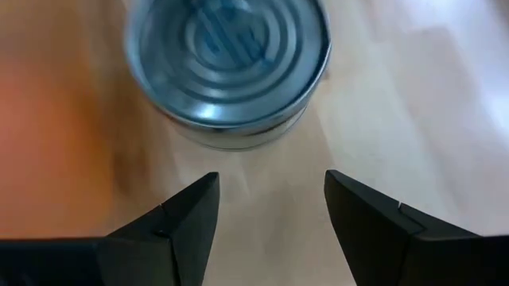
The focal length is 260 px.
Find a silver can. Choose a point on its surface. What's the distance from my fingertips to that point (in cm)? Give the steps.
Where the fingertips would meet: at (278, 187), depth ≈ 10.9 cm
Silver can: at (228, 56), depth ≈ 11.0 cm
Forward = object depth - fingertip depth = 11.0 - 10.9 = 0.1 cm
Right of the fingertips ≈ -2.1 cm
Down from the fingertips ≈ -5.6 cm
Total distance = √(forward² + right² + down²) = √(0.1² + (-2.1)² + (-5.6)²) = 6.0 cm
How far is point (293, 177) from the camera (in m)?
0.126
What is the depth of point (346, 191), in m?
0.086
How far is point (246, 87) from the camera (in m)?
0.106
